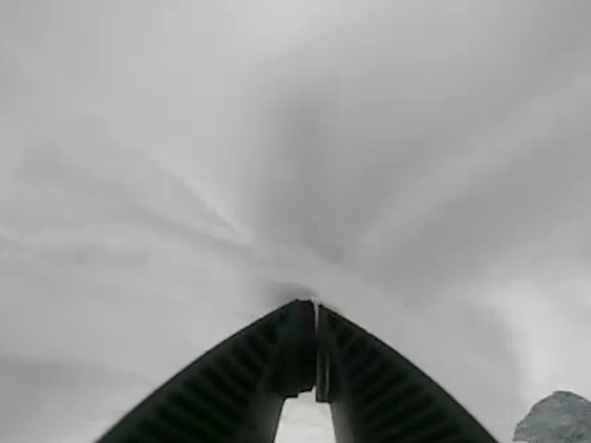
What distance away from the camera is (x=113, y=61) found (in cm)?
10.4

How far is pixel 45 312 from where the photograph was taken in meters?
0.15

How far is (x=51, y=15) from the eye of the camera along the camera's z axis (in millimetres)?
99

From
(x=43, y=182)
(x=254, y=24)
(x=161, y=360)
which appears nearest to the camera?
(x=254, y=24)

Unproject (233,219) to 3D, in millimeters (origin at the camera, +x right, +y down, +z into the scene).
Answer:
(-13, 0, 127)

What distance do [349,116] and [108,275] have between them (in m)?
0.07

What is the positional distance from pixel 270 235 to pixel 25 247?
5.1cm

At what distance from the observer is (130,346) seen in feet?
0.51

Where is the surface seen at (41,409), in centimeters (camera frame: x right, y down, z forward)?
(-6.9, 5.1, 17.1)

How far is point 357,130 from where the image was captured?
112 millimetres

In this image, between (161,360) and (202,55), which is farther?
(161,360)

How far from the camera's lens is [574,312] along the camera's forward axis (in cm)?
14.4

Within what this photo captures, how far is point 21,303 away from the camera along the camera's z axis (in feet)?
0.47

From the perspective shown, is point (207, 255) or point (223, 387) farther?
point (207, 255)

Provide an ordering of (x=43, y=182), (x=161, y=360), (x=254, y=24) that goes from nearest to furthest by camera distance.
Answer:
(x=254, y=24) < (x=43, y=182) < (x=161, y=360)

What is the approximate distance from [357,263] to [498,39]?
0.06 m

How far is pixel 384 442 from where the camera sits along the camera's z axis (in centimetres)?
9.1

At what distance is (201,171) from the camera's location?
11.9 cm

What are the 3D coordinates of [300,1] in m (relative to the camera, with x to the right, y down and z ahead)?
(0.001, -0.035, 0.096)

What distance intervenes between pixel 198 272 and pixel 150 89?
0.05 m

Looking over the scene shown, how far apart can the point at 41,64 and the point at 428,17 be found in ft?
0.21

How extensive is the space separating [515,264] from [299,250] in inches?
1.97

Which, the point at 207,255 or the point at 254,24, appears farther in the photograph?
the point at 207,255
